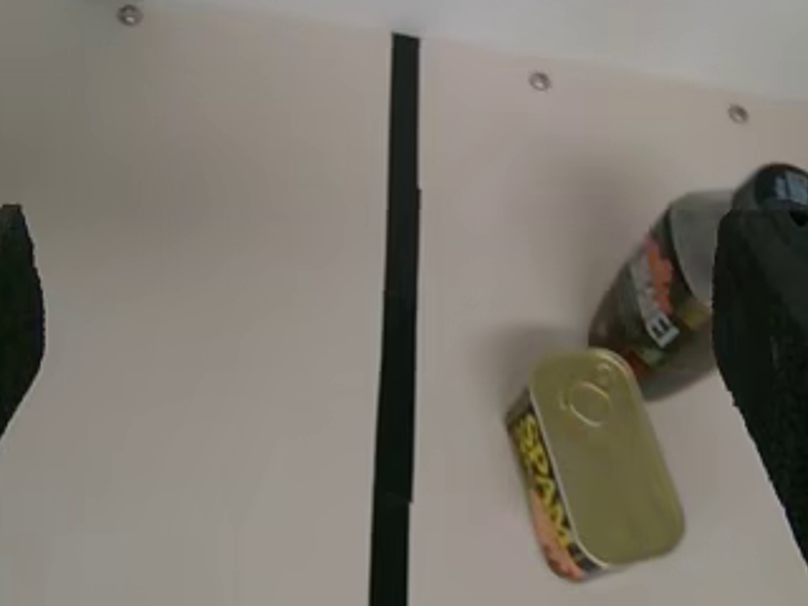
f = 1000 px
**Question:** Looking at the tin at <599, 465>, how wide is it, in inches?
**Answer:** 2.6

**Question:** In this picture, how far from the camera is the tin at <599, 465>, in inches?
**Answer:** 18.0

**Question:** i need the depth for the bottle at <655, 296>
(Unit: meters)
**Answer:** 0.460

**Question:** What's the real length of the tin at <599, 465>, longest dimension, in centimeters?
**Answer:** 10.0

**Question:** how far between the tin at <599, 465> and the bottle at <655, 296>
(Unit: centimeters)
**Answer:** 8.2

